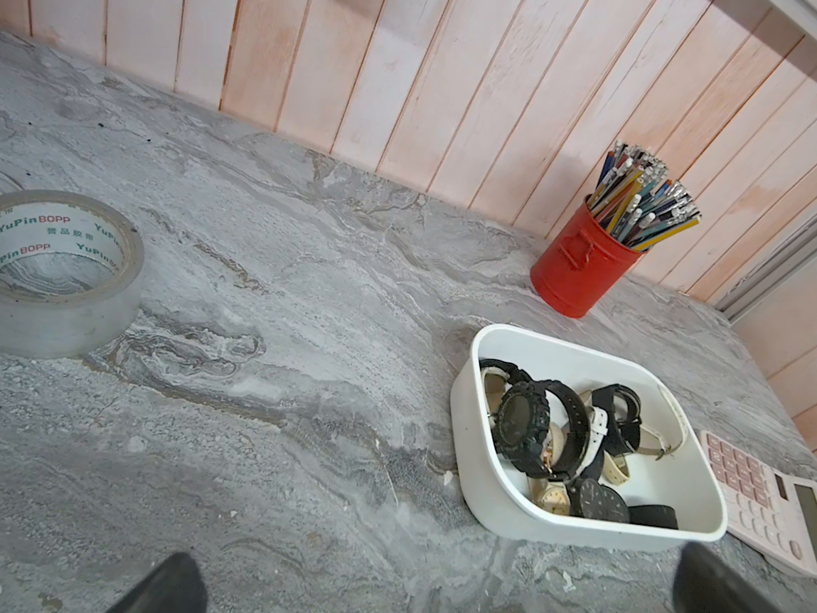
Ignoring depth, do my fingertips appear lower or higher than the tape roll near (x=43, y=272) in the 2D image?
The fingertips are lower in the 2D image.
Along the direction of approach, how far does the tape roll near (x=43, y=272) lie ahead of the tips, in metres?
About 0.24 metres, forward only.
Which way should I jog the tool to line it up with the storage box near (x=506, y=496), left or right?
Should be right.
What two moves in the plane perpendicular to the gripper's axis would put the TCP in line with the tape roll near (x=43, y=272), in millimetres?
To center the tape roll near (x=43, y=272) on the tool axis, the gripper moves 272 millimetres to the left and 46 millimetres down.
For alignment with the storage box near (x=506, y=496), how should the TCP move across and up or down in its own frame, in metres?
Move 0.04 metres to the right and 0.16 metres down.
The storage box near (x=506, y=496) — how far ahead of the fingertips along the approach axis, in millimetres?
The storage box near (x=506, y=496): 164 millimetres.
